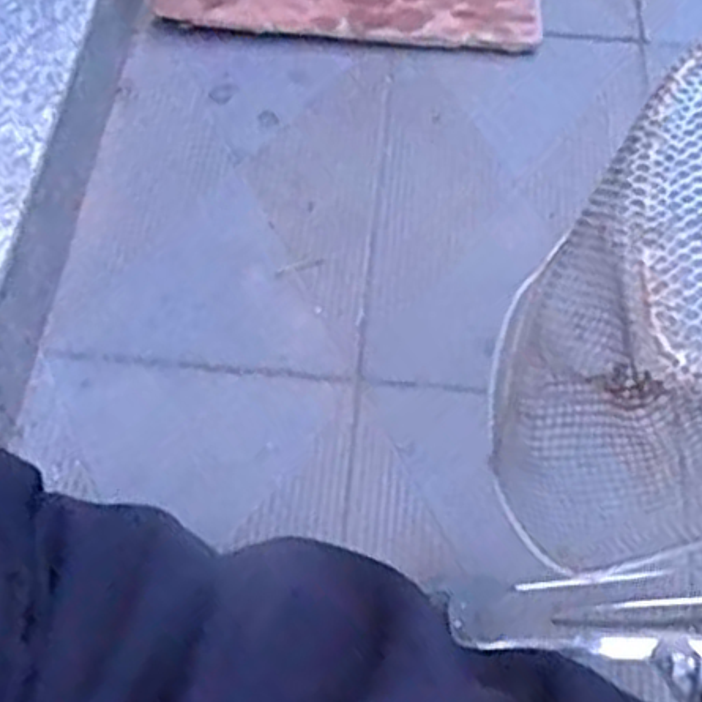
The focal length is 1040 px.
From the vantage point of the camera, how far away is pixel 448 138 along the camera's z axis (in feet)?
3.68

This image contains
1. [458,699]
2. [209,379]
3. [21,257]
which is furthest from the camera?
[209,379]

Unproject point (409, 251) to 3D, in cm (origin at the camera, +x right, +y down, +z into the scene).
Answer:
(6.0, -10.1, 105.3)

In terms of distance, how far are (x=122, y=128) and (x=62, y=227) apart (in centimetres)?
15.6

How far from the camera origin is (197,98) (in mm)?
1153

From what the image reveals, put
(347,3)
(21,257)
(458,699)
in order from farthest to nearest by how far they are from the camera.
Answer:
(347,3) > (21,257) > (458,699)

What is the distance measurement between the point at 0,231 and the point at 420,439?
408mm

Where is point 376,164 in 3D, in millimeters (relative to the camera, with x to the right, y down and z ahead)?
(27, -200, 1106)

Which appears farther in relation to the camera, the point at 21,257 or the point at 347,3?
the point at 347,3

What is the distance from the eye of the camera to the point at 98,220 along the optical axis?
1.06m

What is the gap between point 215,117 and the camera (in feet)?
3.74

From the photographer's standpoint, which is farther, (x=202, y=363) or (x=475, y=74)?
(x=475, y=74)

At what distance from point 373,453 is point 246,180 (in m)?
0.34

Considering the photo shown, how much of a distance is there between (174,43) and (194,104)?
0.10 meters

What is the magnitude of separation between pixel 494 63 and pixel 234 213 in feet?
1.17

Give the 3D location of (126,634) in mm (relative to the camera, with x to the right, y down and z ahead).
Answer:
(-48, 61, 227)

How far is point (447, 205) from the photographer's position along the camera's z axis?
1077mm

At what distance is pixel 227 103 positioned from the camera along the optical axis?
1150 millimetres

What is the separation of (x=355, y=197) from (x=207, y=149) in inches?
6.87

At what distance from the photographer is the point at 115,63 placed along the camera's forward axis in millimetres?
1163

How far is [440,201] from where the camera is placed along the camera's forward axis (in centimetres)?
108.1

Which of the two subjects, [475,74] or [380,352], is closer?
[380,352]

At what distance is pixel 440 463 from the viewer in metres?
0.94
